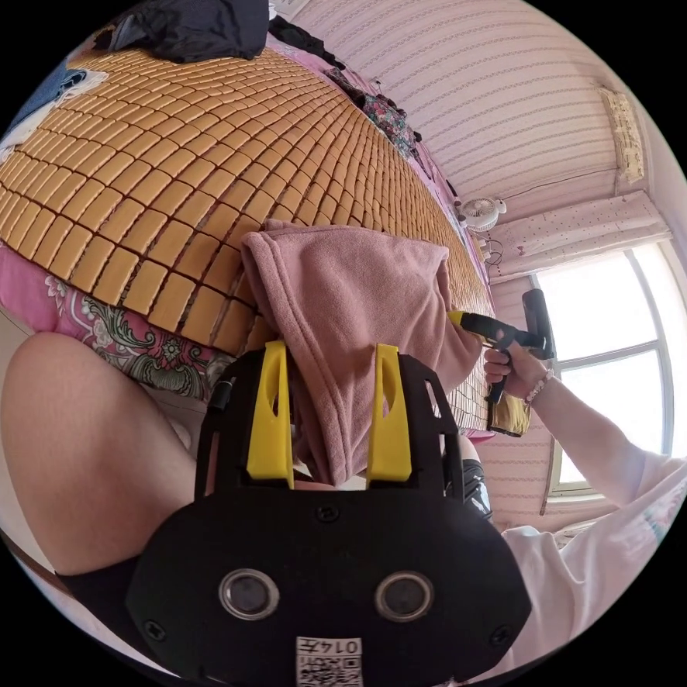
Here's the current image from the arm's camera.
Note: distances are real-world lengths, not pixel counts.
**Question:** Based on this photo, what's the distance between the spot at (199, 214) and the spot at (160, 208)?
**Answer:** approximately 1.4 in

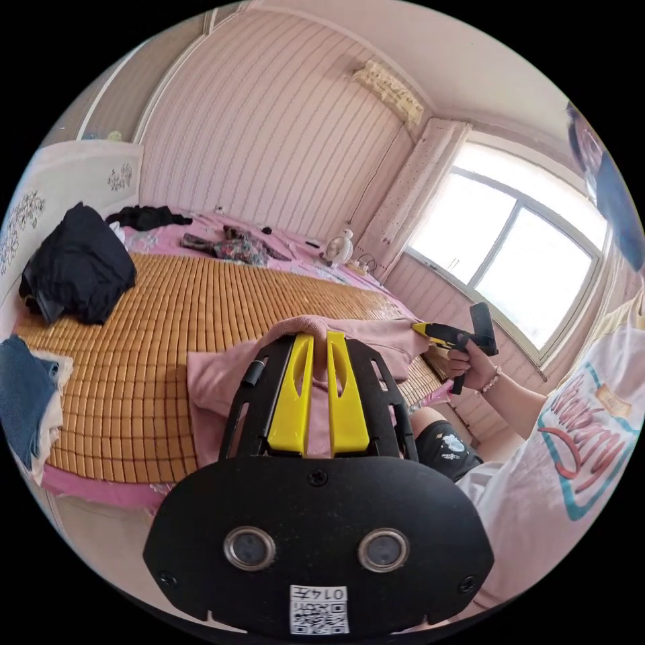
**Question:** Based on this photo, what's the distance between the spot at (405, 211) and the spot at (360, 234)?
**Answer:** approximately 28.8 in

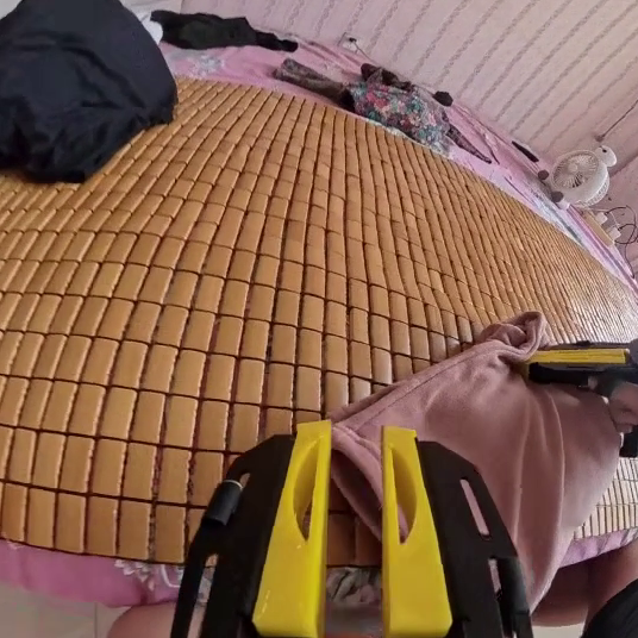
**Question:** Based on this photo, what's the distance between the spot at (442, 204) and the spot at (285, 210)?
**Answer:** approximately 14.1 in

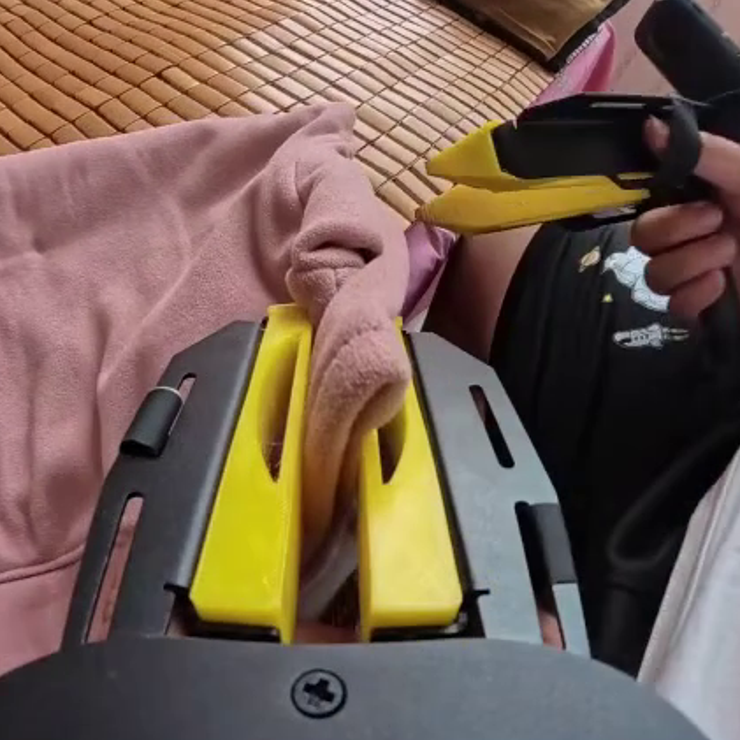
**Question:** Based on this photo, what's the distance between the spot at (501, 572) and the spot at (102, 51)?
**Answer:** approximately 24.1 in

